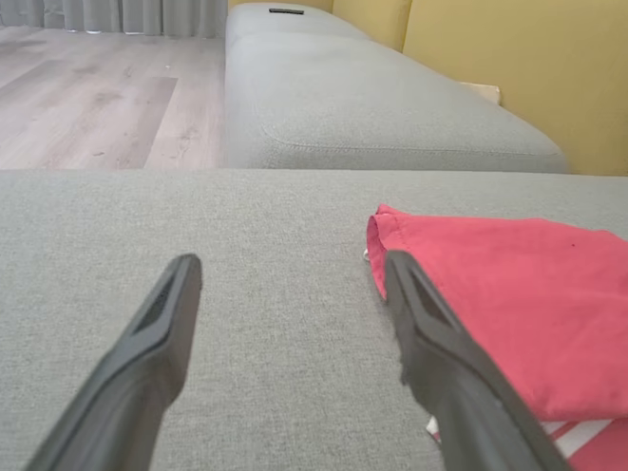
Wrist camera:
<question>By what amount is point (192, 450) deeper than point (455, 348)?</question>
<answer>by 0.13 m</answer>
<question>Compute the depth of point (444, 65) in camera coordinates.</question>
<answer>1.37 m, roughly.</answer>
<question>Work out how far point (472, 21) is from the camera's viewpoint.</question>
<answer>Roughly 1.23 m.</answer>
<question>As seen in the photo, which lies farther from the camera: point (550, 337) or point (381, 1)?</question>
<answer>Point (381, 1) lies farther out.</answer>
<question>Please determine how far apart point (472, 21) and point (192, 450) are.</question>
<answer>Close to 1.30 m.</answer>
<question>Looking at this photo, what's the depth of point (187, 49)?</question>
<answer>About 3.05 m.</answer>
